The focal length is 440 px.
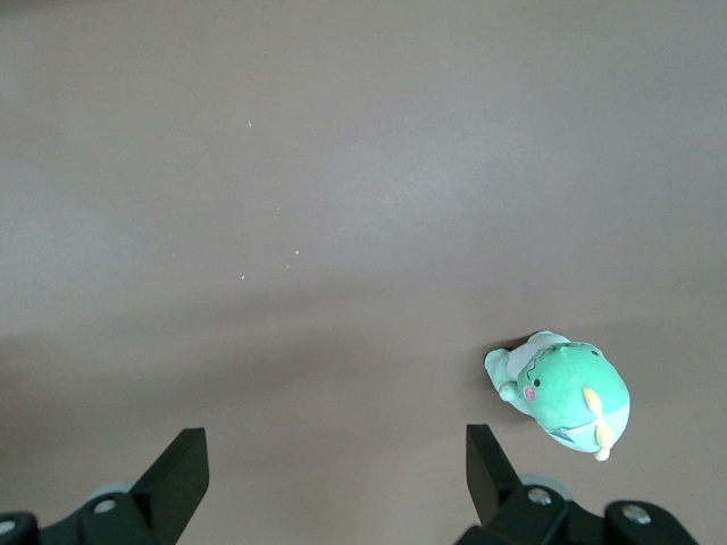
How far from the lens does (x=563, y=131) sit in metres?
0.572

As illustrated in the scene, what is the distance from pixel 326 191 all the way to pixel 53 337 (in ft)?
1.406

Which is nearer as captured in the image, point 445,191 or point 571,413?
point 571,413

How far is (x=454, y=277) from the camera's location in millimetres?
594

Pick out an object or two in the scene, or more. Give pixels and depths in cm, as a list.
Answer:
- green plush toy (562, 392): 43.2 cm

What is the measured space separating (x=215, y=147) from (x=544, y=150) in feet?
1.418

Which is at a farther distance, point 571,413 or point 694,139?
point 694,139

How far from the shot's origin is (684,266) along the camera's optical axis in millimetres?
591

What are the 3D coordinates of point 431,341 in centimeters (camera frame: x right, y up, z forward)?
(8.9, -9.2, 60.3)

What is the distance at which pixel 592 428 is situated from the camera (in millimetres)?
426

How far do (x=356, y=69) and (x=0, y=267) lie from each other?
547 mm

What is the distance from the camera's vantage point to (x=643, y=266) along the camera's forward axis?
0.591 metres

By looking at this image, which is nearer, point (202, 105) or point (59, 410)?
point (202, 105)

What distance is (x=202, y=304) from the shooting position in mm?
598

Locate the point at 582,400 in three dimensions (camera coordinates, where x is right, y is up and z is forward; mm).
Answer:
(209, -122, 423)

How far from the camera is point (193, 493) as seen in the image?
0.464 ft

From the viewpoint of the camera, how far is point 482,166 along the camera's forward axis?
577 millimetres

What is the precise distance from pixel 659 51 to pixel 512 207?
270 millimetres
